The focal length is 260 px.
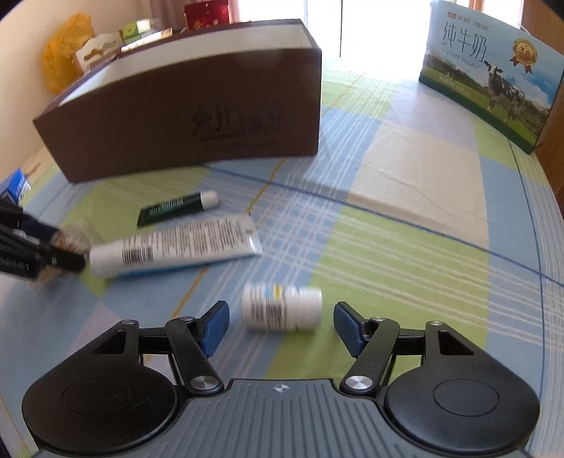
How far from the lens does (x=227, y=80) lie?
0.195 m

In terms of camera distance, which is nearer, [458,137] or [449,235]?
[449,235]

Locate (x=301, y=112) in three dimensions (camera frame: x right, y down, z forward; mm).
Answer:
(18, -123, 225)

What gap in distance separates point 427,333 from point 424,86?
54.2 cm

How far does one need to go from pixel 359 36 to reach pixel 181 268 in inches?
65.99

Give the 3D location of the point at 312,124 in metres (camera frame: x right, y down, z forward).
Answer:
(0.030, -0.116, 0.237)

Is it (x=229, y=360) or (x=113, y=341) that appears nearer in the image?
(x=113, y=341)

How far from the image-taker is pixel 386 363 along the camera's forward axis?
67 millimetres

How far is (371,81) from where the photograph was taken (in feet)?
1.340

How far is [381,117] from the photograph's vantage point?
32.2 centimetres

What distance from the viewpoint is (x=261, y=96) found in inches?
8.28

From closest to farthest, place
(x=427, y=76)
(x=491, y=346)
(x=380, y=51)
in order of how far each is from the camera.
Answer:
(x=491, y=346)
(x=427, y=76)
(x=380, y=51)

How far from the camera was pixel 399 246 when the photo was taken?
7.92 inches

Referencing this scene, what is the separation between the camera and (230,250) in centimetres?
20.1

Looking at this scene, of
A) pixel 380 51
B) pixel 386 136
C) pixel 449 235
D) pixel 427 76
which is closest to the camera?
pixel 449 235

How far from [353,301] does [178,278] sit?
0.132 meters

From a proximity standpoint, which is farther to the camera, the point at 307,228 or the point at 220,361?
the point at 307,228

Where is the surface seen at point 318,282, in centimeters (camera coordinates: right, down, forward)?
(2.7, 2.8, 18.8)

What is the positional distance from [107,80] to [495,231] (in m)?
0.607

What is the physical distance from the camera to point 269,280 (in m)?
0.190

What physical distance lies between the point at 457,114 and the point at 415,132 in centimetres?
15.0

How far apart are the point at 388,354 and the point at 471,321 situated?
144mm

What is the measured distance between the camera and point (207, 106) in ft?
0.711
